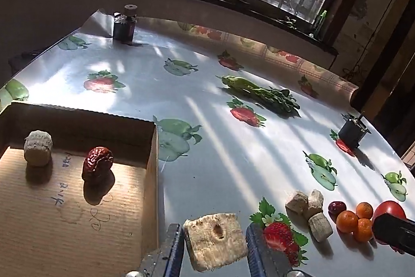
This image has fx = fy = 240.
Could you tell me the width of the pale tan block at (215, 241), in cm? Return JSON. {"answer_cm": 3}
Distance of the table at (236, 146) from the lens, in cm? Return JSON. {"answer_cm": 37}
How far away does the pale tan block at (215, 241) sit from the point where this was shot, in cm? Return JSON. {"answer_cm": 11}
